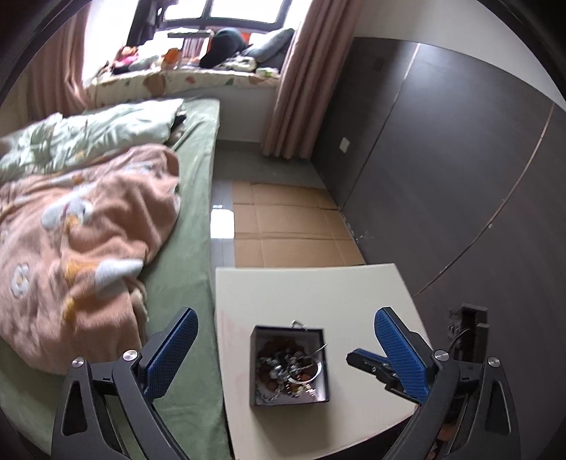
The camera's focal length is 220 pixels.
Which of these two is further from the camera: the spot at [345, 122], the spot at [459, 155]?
the spot at [345, 122]
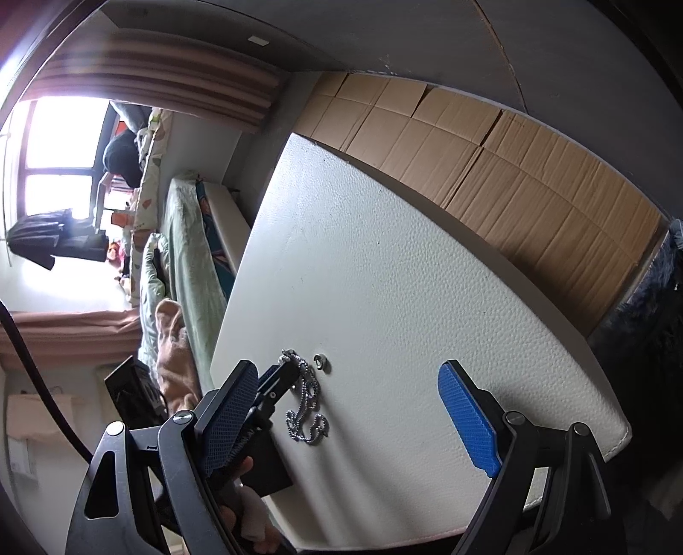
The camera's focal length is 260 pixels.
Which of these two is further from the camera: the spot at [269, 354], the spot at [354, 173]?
the spot at [269, 354]
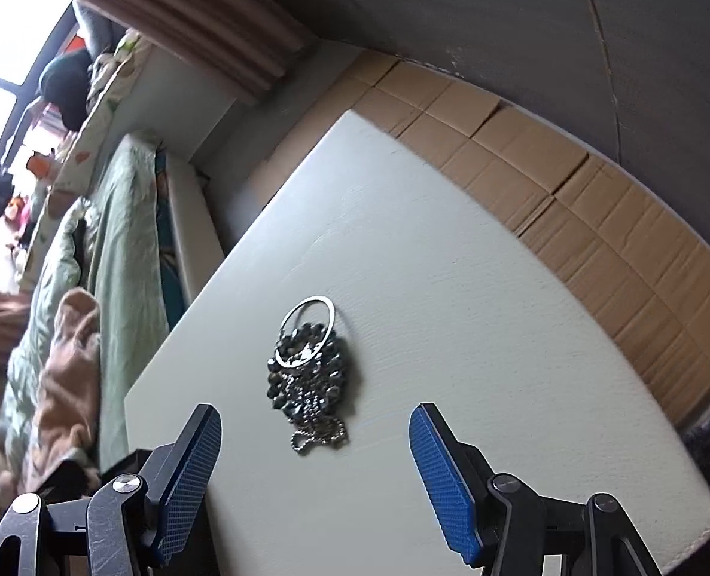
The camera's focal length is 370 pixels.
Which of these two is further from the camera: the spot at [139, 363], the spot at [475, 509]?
the spot at [139, 363]
